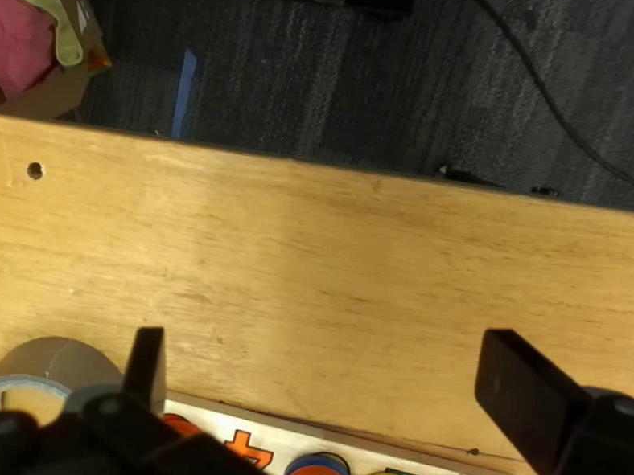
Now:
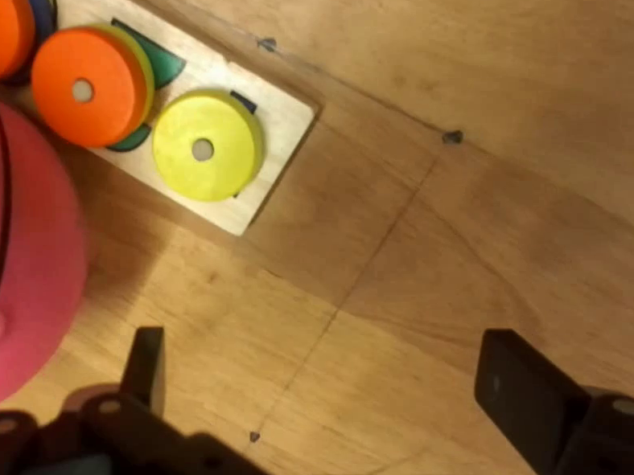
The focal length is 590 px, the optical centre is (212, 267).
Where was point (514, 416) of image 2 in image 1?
on the gripper
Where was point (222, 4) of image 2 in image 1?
[442, 439]
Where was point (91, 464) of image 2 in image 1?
on the gripper
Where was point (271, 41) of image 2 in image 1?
[475, 450]
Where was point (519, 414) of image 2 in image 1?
on the gripper
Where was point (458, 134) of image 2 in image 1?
hidden
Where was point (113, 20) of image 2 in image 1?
[387, 469]
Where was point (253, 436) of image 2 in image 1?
out of view
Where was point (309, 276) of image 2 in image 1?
out of view
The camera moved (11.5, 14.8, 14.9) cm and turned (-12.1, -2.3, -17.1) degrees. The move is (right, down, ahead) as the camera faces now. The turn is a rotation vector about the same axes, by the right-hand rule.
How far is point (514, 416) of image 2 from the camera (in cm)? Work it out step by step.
Same point in image 1: it moves with the camera, so can't triangulate
Depth by eye ≈ 14.2 cm
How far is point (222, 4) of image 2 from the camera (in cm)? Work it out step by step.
Same point in image 1: (442, 439)
Lens distortion: small
Without the rotation = (442, 439) rotated by (12.1, 2.3, 17.1) degrees = (416, 374)
Disparity in y = 374 − 4 = 370 px
Pixels from centre = 374 − 267 = 107 px
Depth = (focal length × move down − pixels from centre × move ahead) / disparity = (590 × 14.8 − 107 × 14.9) / 370 = (8732 − 1594.3) / 370 = 7137.7 / 370 = 19.3 cm
